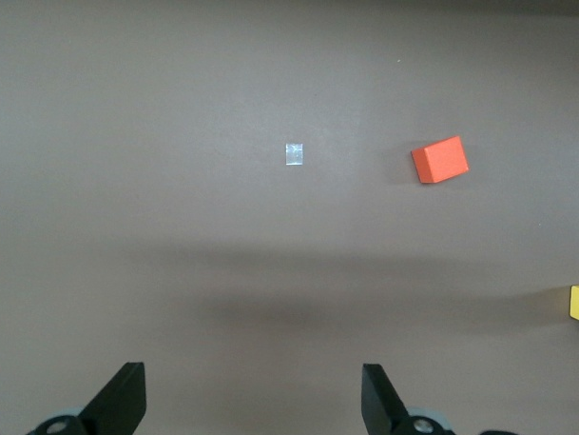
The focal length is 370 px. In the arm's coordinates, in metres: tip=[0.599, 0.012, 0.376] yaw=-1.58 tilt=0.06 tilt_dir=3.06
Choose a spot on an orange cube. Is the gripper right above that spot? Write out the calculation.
Orange cube: at (440, 161)
Where the gripper would land: (272, 235)
Error right in the image ~ 0.224 m
Error up in the image ~ 0.102 m
Image right, in the arm's axes = (cos(yaw), sin(yaw)) = (cos(-1.58), sin(-1.58)) = (-0.009, -1.000)
Image up, in the arm's axes = (-sin(yaw), cos(yaw)) = (1.000, -0.009)
Move = error right * image right + error up * image up = 0.224 * (-0.009, -1.000) + 0.102 * (1.000, -0.009) = (0.100, -0.225) m
Target = tip + move = (0.599, 0.012) + (0.100, -0.225) = (0.699, -0.213) m
Length of the move = sqrt(0.100**2 + (-0.225)**2) = 0.246 m
Lined up (within 0.02 m)? 0.246 >= 0.02, so no
